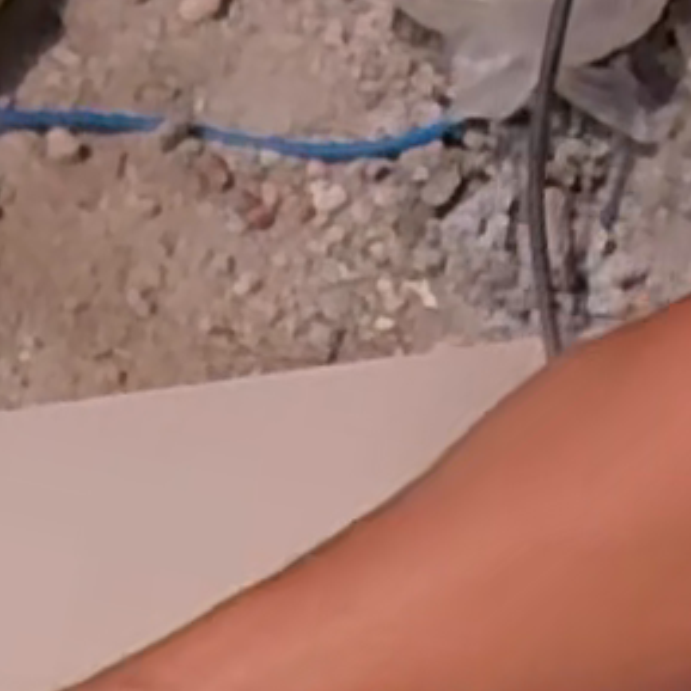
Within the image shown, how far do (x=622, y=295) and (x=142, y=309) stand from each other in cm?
19.0

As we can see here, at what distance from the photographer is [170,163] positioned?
650mm

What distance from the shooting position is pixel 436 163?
64.9 centimetres

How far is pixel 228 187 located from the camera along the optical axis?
2.140 ft

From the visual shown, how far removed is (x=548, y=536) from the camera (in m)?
0.330

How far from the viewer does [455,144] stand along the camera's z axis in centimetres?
65.9

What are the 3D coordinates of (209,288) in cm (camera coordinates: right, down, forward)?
(-5.4, -2.3, 63.3)

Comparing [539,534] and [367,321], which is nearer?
[539,534]

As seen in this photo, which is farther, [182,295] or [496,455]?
[182,295]

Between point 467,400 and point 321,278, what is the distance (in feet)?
0.321

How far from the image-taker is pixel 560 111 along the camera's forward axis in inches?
26.13

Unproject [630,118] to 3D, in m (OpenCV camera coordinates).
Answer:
(0.118, -0.094, 0.664)

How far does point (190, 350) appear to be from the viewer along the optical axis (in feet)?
2.030

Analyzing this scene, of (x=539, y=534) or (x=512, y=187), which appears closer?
(x=539, y=534)

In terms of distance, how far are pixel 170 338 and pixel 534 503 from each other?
0.307 metres

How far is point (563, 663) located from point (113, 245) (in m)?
0.348

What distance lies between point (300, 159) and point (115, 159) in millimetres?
75

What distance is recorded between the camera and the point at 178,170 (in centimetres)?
65.0

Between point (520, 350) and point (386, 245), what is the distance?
3.37 inches

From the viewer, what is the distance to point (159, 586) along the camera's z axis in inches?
21.05

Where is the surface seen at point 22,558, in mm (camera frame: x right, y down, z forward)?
(-109, 72, 531)
